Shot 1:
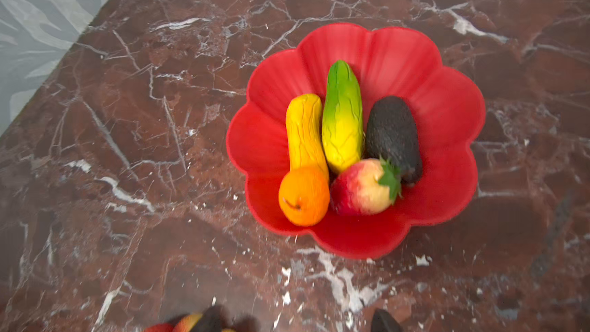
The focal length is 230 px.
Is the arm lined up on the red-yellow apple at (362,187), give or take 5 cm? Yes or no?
no

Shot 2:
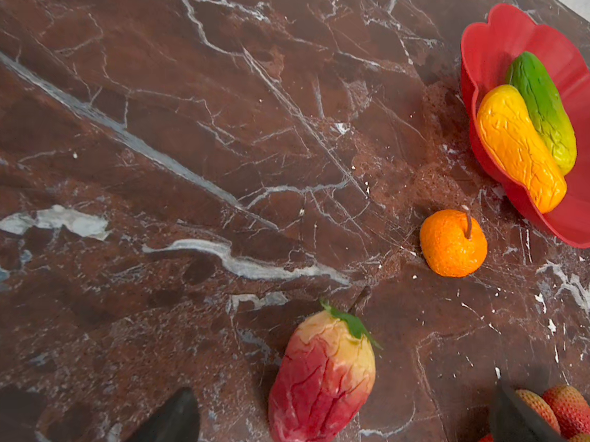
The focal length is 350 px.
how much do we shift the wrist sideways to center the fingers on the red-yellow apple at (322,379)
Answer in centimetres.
Looks like 0.9 cm left.

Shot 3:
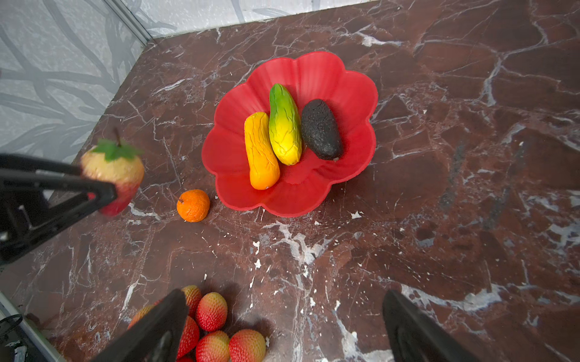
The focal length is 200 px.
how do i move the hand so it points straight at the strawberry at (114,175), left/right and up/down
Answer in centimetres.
Just 15.2 cm left and 0.8 cm up.

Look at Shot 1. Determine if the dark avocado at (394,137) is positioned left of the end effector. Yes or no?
no

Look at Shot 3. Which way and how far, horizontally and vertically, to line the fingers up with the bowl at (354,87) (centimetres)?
Needs 10.2 cm right and 6.9 cm up to point at the bowl at (354,87).

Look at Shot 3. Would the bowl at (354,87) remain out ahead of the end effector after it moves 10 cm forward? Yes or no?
yes

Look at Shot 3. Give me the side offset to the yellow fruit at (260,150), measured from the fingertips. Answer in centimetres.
Just about 2.8 cm left.

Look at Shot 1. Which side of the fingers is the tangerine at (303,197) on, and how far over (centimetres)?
I'd say 1.1 cm right.

